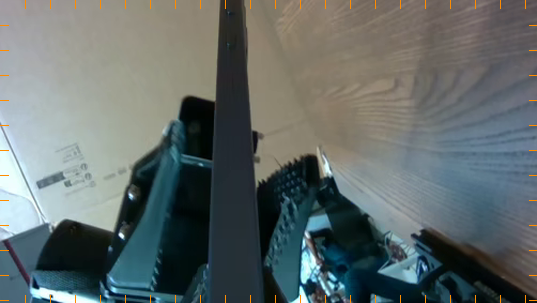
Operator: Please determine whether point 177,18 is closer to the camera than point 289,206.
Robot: Nope.
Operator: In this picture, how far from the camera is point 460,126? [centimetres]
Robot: 30.5 cm.
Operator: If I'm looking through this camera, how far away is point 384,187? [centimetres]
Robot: 54.4 cm.
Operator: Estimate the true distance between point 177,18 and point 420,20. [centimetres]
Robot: 61.5 cm.
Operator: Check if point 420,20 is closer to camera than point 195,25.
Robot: Yep.
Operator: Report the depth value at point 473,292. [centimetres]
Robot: 33.6 cm.
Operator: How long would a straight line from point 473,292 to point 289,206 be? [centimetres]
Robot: 28.1 cm.
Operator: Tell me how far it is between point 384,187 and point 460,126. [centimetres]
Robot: 25.2 cm.
